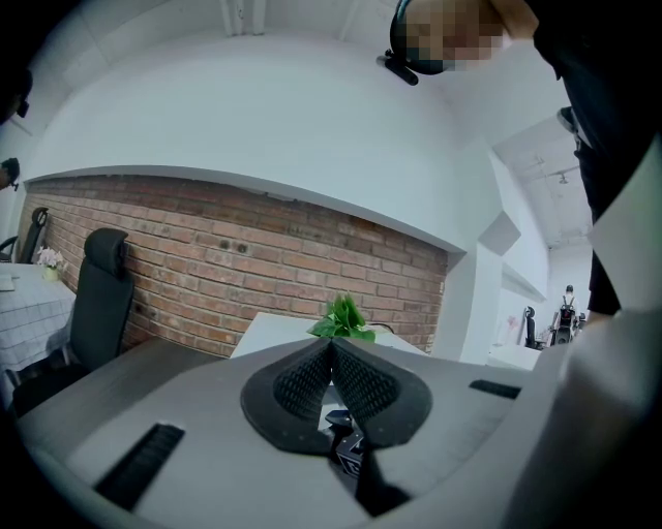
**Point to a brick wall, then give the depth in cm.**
(207,269), 49.0 cm

